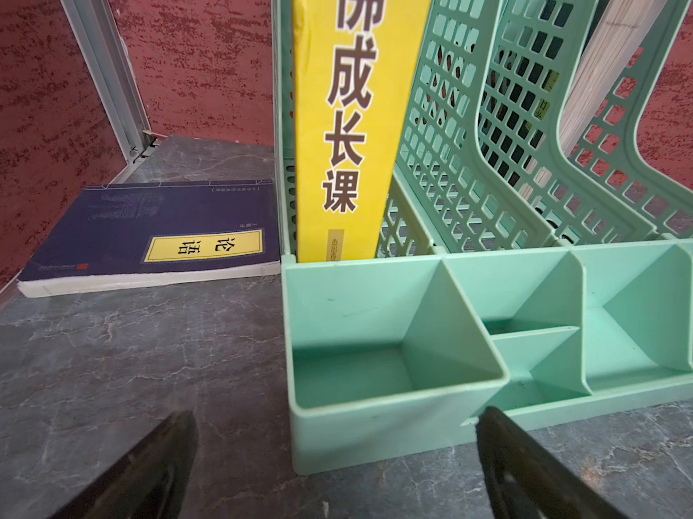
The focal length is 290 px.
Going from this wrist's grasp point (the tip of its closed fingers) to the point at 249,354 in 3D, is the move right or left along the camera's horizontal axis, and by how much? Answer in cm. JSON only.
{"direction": "left", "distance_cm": 6.3}

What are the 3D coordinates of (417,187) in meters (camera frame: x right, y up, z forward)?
(0.082, 0.078, 0.342)

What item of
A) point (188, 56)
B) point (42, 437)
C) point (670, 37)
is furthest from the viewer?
point (188, 56)

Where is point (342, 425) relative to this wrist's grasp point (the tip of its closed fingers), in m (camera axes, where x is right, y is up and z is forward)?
(0.002, -0.006, 0.009)

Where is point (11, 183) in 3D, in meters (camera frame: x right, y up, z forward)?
(-0.314, 0.067, 0.259)

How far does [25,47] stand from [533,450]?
0.451 m

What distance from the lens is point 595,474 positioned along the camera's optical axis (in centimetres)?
17.7

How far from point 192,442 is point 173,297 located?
153mm

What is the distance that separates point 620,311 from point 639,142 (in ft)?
1.162

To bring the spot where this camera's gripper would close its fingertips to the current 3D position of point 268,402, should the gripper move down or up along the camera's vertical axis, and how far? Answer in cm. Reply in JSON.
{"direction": "down", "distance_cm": 3.3}

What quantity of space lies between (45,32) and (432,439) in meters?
0.466

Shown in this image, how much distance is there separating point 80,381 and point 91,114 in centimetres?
32.4

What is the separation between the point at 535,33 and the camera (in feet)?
0.904

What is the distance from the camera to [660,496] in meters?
0.174

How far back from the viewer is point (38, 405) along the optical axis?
6.31 inches

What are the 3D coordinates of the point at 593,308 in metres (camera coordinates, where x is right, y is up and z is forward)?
(0.186, -0.034, 0.229)

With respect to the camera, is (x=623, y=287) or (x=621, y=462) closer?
(x=621, y=462)

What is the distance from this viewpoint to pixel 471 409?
0.415ft

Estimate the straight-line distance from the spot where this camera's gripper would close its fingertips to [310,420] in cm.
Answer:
0.8

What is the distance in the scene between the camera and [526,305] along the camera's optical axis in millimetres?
197

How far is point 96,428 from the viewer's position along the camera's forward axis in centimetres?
15.7

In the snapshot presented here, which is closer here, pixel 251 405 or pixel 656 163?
pixel 251 405

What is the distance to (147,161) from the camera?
13.27 inches

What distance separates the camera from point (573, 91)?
255 mm

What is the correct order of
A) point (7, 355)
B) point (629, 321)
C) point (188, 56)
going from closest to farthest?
point (7, 355) → point (629, 321) → point (188, 56)

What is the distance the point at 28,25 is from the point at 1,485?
1.161ft

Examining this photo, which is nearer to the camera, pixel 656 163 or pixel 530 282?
pixel 530 282
